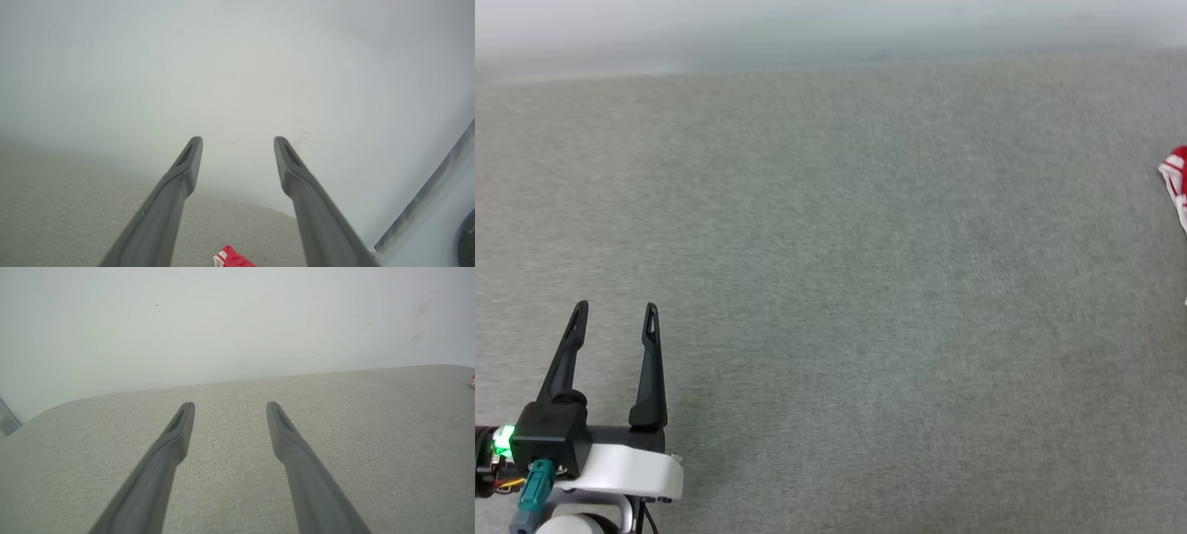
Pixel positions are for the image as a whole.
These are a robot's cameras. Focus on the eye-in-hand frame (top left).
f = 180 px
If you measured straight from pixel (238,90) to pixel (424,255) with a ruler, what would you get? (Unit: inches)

34.0 in

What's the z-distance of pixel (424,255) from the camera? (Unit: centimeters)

59.0 cm

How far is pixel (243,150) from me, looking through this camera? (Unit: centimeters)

57.5 cm

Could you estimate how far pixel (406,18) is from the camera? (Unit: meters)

0.449 m

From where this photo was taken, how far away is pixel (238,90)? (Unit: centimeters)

51.1 cm

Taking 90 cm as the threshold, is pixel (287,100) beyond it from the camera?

no

